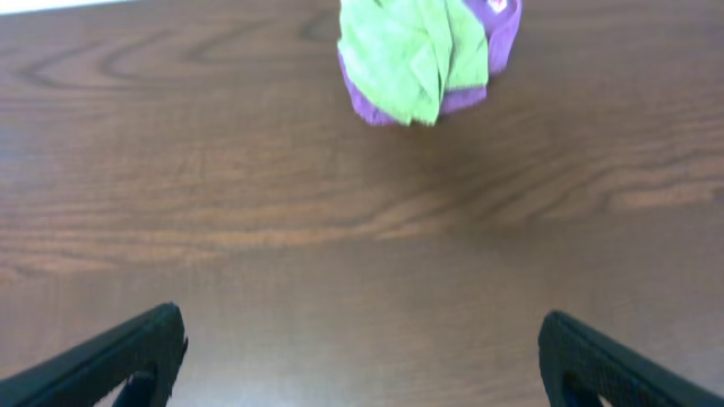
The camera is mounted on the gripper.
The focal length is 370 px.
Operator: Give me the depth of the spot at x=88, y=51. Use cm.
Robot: 44 cm.
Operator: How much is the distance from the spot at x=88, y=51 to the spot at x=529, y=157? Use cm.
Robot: 52 cm.
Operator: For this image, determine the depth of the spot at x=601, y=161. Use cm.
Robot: 36 cm.
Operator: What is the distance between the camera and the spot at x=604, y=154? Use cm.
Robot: 36 cm.
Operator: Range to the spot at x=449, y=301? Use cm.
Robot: 33 cm.
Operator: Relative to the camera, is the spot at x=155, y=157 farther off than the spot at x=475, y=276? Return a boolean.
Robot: True
